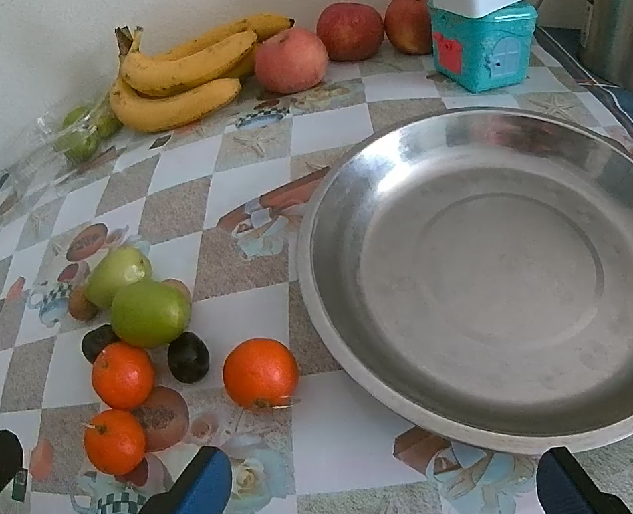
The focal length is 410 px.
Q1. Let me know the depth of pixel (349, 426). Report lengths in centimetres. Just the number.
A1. 18.3

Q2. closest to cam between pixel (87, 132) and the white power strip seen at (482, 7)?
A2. white power strip seen at (482, 7)

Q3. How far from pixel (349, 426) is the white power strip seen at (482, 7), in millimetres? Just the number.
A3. 312

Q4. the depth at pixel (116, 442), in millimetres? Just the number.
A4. 181

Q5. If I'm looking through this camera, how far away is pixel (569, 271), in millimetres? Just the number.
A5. 205

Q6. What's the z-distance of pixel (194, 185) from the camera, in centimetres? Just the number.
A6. 33.2

